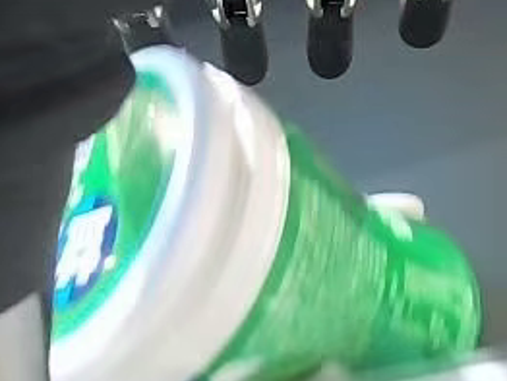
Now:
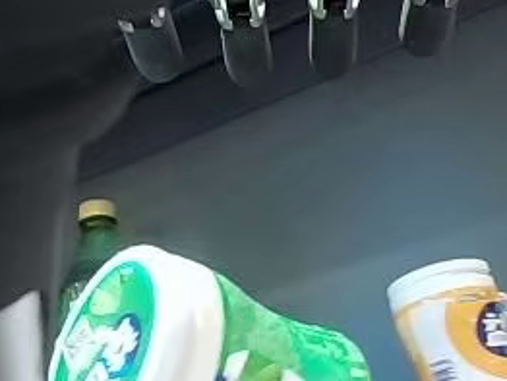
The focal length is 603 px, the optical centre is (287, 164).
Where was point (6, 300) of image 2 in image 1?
on the gripper
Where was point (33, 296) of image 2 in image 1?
on the gripper
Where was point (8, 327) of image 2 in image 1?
on the gripper
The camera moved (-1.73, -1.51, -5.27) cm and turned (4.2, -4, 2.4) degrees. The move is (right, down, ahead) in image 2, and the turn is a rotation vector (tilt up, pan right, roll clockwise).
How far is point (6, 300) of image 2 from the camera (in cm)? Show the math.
Same point in image 1: it moves with the camera, so can't triangulate
Depth by eye ≈ 7.3 cm
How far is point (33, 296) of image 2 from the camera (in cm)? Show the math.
Same point in image 1: it moves with the camera, so can't triangulate
Depth by eye ≈ 7.7 cm
